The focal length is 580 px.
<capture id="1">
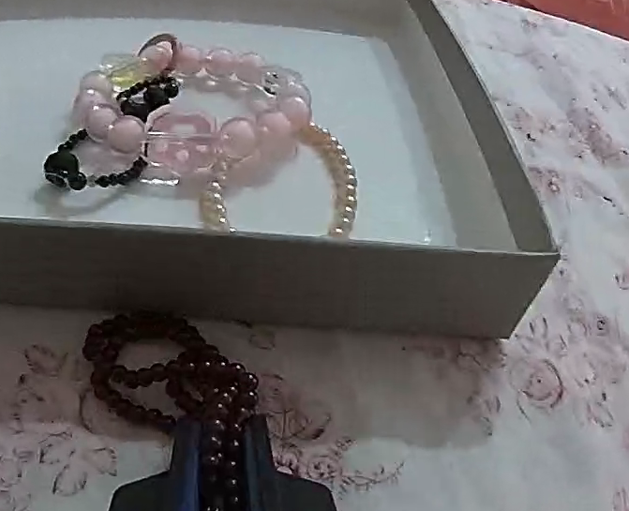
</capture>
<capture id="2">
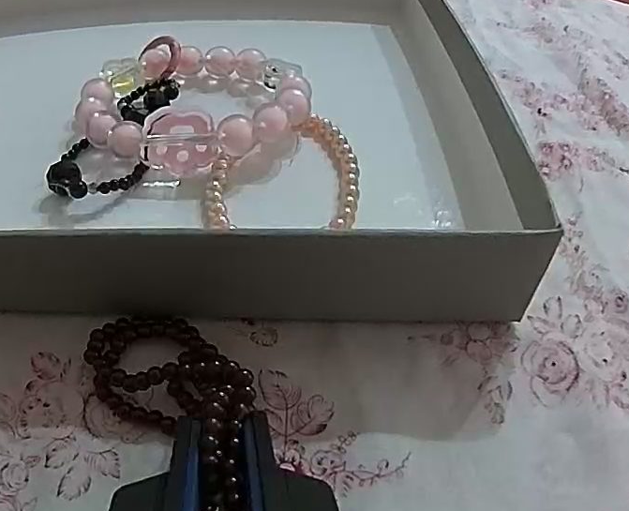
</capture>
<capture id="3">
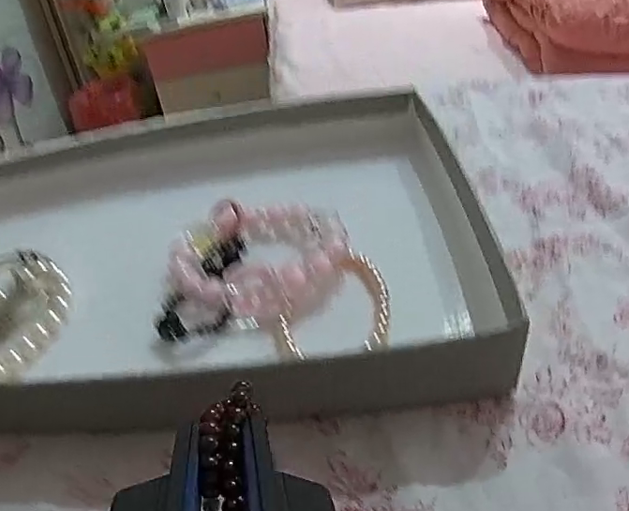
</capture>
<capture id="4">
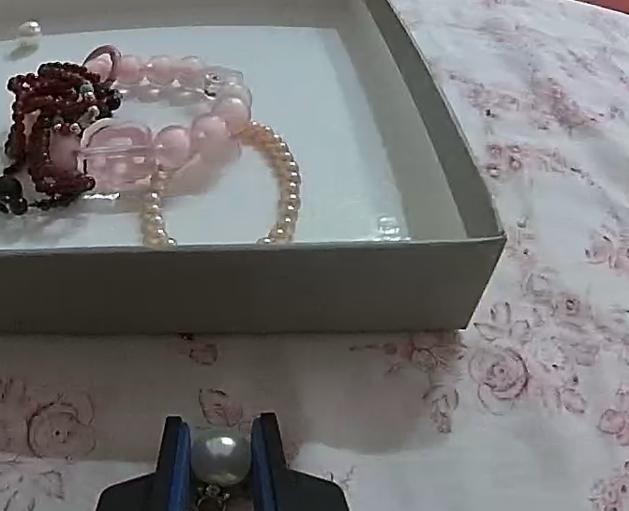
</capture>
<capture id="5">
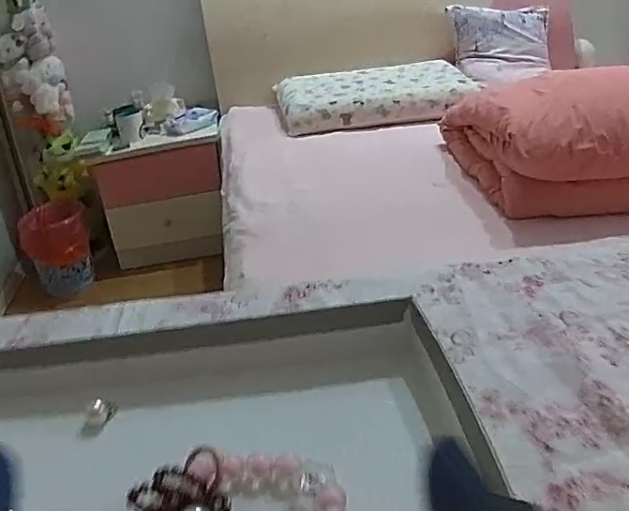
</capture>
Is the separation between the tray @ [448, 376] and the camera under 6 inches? no
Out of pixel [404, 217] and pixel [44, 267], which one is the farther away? pixel [44, 267]
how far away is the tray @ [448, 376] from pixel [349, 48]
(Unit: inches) roughly 78.9 inches
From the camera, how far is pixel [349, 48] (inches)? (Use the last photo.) roughly 82.1 inches
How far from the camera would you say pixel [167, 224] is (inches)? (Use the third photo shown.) roughly 12.6 inches
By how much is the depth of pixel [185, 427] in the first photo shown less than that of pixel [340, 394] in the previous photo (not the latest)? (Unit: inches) 1.2 inches
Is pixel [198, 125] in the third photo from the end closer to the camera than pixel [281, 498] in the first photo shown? no
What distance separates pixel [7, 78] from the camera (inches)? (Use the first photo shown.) roughly 8.4 inches
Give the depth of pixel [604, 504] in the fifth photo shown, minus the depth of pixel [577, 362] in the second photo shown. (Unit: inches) 2.6 inches
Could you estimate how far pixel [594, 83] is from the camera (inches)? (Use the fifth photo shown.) roughly 46.5 inches
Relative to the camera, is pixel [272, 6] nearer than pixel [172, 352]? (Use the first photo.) no
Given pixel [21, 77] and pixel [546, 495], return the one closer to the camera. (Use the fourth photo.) pixel [546, 495]
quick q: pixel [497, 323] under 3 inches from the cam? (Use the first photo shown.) no
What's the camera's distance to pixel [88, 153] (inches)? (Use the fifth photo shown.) roughly 73.4 inches
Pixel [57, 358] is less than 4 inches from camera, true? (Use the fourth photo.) no
